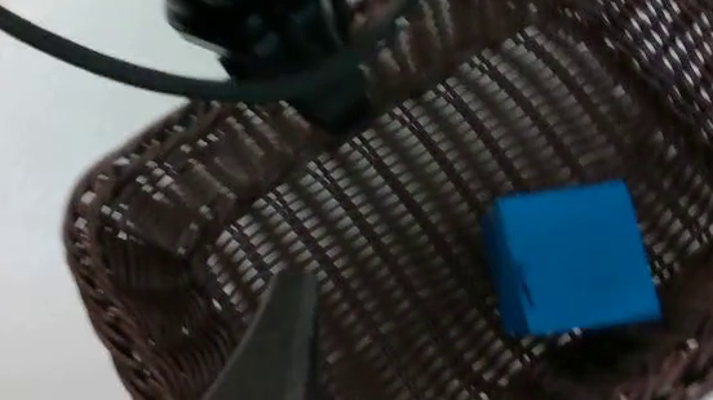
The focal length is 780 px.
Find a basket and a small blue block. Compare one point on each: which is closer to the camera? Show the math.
Basket: pixel (550, 63), depth ≈ 45.5 cm
Small blue block: pixel (565, 248), depth ≈ 34.7 cm
Depths: 34.7 < 45.5
Answer: small blue block
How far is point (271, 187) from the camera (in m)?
0.436
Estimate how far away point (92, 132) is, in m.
0.479
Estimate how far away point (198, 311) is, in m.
0.397
